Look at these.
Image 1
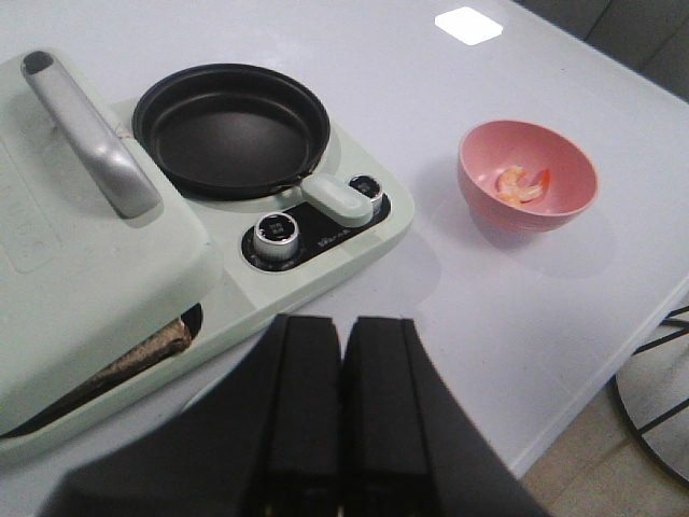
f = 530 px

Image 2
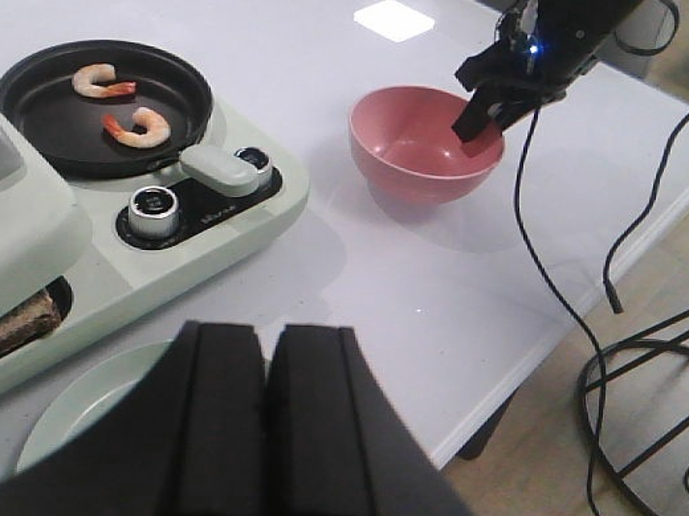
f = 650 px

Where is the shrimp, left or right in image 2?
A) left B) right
A)
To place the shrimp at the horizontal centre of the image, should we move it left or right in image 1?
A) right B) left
B)
